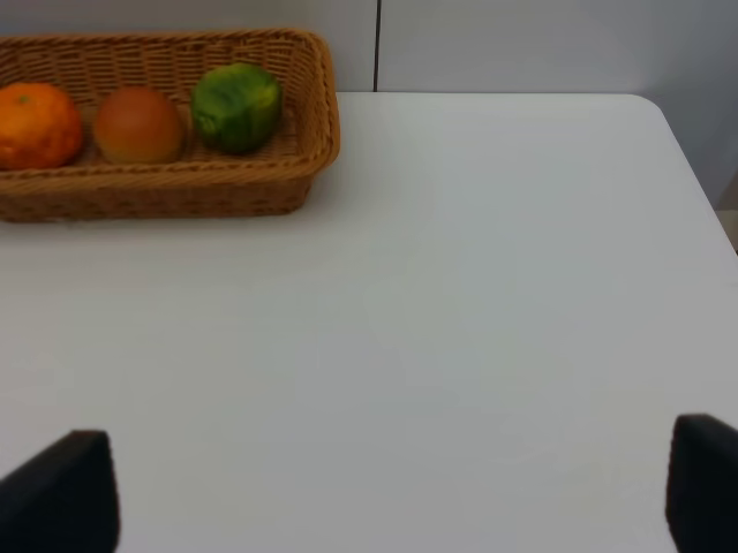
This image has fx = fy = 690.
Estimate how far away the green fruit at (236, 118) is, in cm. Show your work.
Actual size ≈ 6.6 cm
Edges: (236, 63), (236, 153)
Size in pixels = 153 − 63 = 90 px
Distance = focal length × actual size ÷ size in pixels = 690 × 6.6 ÷ 90 = 50.6 cm
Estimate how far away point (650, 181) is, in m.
0.572
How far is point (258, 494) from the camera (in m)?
0.385
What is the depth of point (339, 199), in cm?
55.1
